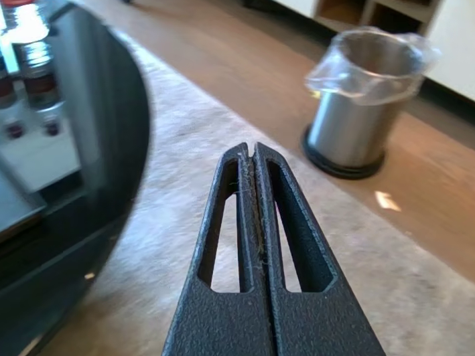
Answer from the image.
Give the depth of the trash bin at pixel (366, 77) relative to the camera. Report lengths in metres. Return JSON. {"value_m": 0.914}
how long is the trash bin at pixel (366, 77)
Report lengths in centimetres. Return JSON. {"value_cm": 36.2}
